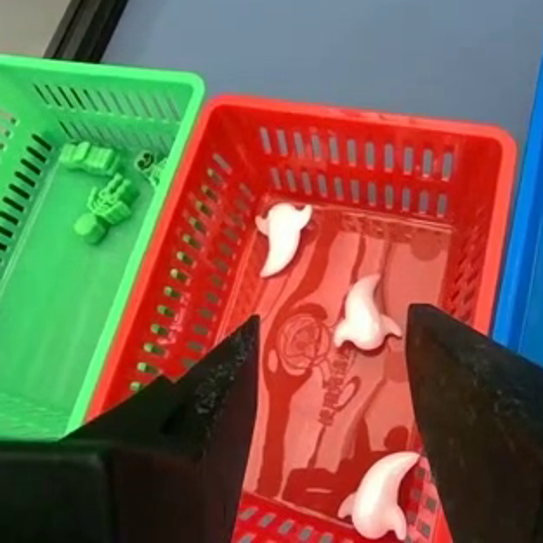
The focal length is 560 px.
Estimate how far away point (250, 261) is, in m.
0.243
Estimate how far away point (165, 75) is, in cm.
22.3
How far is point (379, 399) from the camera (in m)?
0.212
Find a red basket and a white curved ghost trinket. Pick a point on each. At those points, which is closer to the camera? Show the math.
Red basket: at (399, 177), depth ≈ 21.4 cm
White curved ghost trinket: at (285, 222), depth ≈ 23.8 cm
Comparison: 21.4 < 23.8
Closer: red basket
